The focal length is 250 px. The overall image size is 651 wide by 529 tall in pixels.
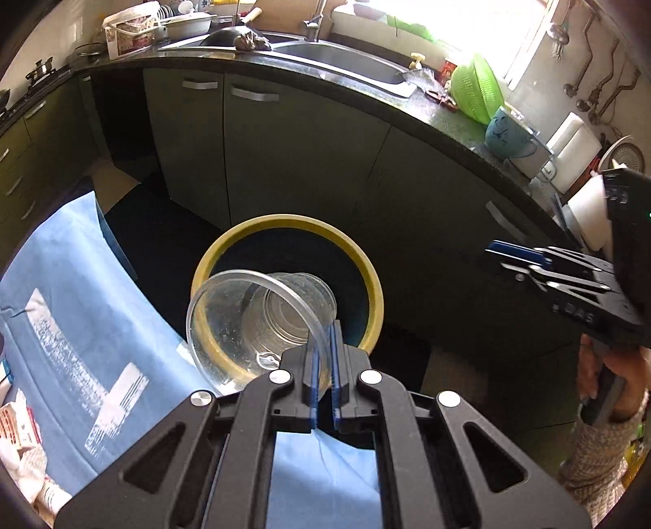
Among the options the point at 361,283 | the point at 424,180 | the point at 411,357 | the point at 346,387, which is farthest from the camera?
the point at 411,357

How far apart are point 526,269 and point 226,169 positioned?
76.5 cm

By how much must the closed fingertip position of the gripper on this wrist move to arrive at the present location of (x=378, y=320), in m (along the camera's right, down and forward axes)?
(0.067, 0.029, 0.161)

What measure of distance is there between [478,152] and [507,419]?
128.7cm

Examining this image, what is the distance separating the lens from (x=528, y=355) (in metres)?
0.686

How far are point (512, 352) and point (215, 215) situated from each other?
4.244 ft

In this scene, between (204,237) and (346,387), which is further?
(204,237)

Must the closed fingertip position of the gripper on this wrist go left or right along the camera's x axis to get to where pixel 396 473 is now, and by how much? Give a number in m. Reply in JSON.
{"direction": "right", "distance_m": 0.016}

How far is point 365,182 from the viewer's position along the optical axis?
517 millimetres

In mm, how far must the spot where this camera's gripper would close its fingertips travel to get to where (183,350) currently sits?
177

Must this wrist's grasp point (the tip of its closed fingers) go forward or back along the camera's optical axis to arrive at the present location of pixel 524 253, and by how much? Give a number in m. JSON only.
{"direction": "forward", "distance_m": 0.028}

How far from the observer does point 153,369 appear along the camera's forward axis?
0.554 ft

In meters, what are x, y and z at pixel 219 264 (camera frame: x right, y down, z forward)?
(-0.132, -0.004, 0.299)

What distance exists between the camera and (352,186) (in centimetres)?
54.0

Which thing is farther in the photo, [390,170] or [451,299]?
[451,299]

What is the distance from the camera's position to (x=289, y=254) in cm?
37.1

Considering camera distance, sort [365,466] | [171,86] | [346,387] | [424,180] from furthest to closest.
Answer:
[171,86] > [424,180] > [365,466] > [346,387]

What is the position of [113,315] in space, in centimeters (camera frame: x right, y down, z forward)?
(-20.5, 4.7, 17.8)

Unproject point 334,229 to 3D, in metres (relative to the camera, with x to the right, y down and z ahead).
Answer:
(0.015, -0.052, 0.345)

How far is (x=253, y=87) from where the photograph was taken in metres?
0.426

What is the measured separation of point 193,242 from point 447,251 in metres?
0.952

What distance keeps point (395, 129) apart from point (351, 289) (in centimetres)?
29.7

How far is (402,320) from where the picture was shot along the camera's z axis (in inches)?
35.37

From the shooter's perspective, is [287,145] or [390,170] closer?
[390,170]

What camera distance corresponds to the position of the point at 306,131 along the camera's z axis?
0.475 m

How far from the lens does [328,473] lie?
162mm

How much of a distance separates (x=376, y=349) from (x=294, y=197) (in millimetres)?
635
